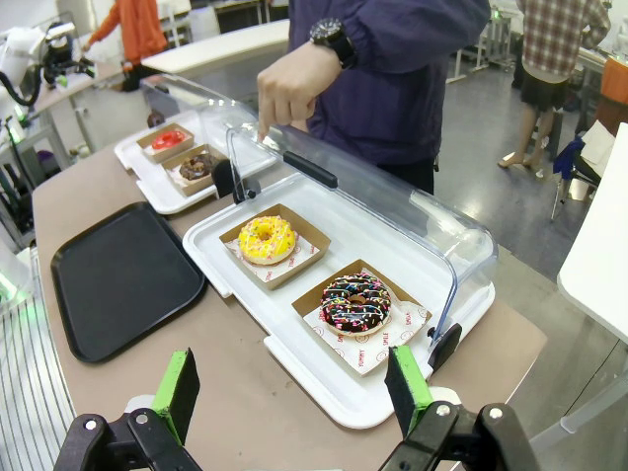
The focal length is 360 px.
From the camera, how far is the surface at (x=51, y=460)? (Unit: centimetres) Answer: 42.6 centimetres
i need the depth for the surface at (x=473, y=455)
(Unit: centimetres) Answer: 8.1 centimetres
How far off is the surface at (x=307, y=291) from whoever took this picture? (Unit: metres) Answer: 0.481 metres
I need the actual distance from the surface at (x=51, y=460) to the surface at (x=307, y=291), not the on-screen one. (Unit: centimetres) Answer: 58.2 centimetres
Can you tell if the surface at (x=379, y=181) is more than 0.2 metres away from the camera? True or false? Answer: True
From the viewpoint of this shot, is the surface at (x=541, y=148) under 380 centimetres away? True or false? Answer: True
